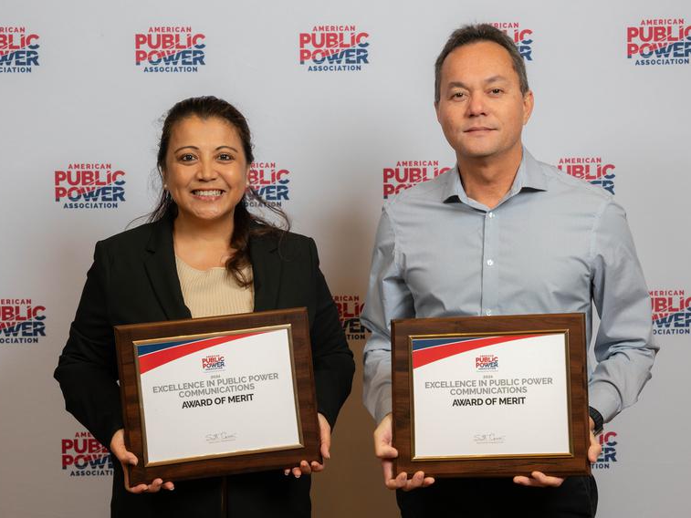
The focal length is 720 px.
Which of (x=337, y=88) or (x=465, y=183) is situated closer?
(x=465, y=183)

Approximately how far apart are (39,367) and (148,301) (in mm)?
1310

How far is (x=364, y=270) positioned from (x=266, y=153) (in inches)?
21.3

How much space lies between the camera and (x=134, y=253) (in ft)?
5.16

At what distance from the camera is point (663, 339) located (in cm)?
256

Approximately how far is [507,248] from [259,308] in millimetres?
543

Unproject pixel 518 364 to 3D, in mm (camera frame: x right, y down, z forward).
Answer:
(315, 193, 1324)

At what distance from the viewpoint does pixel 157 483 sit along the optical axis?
4.46ft

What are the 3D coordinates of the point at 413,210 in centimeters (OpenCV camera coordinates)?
(16, -11, 168)

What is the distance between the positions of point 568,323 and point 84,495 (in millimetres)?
2017

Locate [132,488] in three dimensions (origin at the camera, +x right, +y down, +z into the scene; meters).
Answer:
(-0.40, 0.43, 1.35)

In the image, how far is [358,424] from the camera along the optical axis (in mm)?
2600

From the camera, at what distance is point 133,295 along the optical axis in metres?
1.52

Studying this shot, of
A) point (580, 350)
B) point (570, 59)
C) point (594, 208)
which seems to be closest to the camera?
point (580, 350)

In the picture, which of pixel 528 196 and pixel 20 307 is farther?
pixel 20 307

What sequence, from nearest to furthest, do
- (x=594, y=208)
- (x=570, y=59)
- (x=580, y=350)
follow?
1. (x=580, y=350)
2. (x=594, y=208)
3. (x=570, y=59)

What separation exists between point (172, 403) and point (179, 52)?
1.54m

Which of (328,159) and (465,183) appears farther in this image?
(328,159)

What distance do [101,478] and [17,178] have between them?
1115 mm

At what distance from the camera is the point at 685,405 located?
8.43 ft

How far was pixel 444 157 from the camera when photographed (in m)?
2.54

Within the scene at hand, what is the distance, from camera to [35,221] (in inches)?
101

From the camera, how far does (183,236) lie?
1649mm
